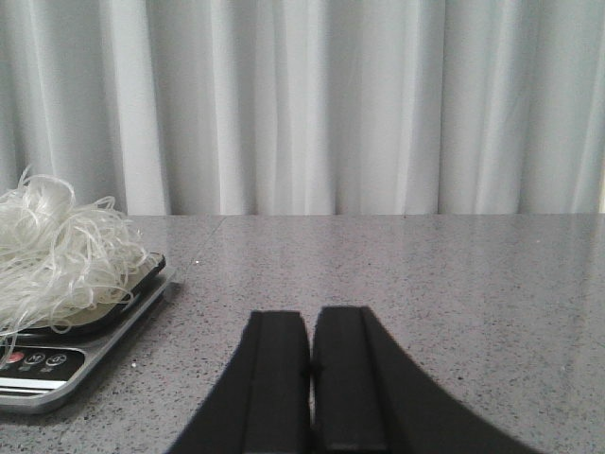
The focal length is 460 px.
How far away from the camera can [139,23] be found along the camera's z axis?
0.676 meters

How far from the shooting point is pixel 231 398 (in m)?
0.075

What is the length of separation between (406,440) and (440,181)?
0.705 meters

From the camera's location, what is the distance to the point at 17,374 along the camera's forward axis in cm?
29.2

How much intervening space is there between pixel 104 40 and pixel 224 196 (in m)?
0.295

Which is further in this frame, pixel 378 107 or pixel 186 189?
pixel 186 189

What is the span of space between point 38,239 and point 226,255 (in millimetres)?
240

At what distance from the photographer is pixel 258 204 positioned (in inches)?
30.07

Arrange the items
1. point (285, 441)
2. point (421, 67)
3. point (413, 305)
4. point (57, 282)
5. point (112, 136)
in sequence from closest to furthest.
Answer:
point (285, 441) < point (57, 282) < point (413, 305) < point (421, 67) < point (112, 136)

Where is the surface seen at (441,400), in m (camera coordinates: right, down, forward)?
(0.022, 0.028, 0.072)

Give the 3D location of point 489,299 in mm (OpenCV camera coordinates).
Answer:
(176, 77, 435)

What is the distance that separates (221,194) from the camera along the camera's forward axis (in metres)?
0.745

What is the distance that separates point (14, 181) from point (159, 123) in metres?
0.268

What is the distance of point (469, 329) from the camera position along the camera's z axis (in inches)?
15.07

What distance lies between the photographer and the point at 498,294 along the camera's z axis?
1.454 feet

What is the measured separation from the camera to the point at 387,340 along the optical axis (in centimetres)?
9.2

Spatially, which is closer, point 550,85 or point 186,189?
point 550,85

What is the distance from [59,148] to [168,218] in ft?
0.677

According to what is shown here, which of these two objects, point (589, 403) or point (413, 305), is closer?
point (589, 403)

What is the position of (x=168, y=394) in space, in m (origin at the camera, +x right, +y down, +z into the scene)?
(-0.086, 0.118, 0.309)

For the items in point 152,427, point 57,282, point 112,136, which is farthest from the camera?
point 112,136

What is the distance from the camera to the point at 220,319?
40.3 cm

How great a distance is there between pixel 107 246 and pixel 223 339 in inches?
4.61
